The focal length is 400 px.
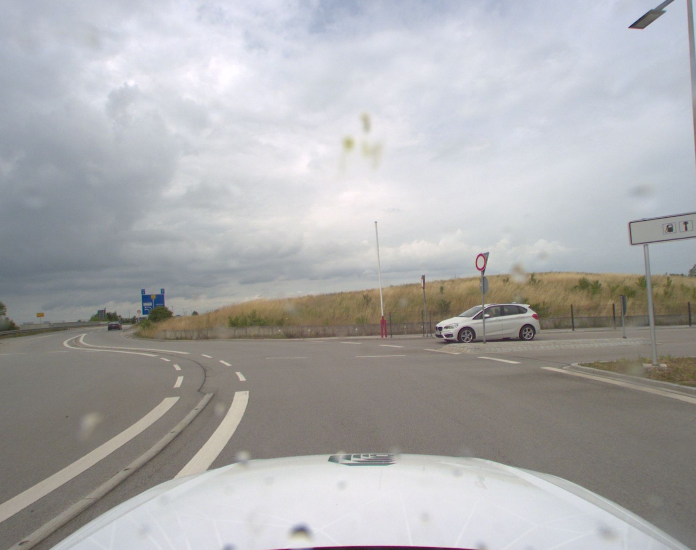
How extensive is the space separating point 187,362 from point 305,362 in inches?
174

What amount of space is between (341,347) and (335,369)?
6786 mm

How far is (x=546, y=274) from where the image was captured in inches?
1879

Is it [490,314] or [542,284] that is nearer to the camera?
[490,314]

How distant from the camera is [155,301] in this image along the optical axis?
70.6 m

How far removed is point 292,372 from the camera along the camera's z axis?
9.89 m

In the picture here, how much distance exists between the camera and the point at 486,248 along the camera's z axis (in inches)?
535

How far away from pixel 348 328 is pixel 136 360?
13.0m

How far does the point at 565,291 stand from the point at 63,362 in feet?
118

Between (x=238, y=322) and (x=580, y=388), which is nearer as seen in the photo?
(x=580, y=388)

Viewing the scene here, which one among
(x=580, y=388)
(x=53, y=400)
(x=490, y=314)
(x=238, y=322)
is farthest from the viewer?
(x=238, y=322)

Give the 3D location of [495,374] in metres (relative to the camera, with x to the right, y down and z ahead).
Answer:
(3.14, 2.09, 8.37)

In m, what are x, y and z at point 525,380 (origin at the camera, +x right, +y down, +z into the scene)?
(3.46, 2.03, 7.69)

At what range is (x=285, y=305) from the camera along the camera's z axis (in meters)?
34.0

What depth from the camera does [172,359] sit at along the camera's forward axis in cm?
1557

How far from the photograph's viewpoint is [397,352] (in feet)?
45.0

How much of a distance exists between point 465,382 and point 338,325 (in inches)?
770

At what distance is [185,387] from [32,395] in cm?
294

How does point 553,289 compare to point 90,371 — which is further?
point 553,289

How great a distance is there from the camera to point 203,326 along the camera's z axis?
3449 centimetres

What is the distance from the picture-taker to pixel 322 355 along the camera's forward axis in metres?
13.8

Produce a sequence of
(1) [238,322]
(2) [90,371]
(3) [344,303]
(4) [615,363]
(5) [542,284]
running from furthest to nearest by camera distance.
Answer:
(5) [542,284] → (3) [344,303] → (1) [238,322] → (2) [90,371] → (4) [615,363]

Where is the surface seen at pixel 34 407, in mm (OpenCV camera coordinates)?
(-5474, 2301, 7048)
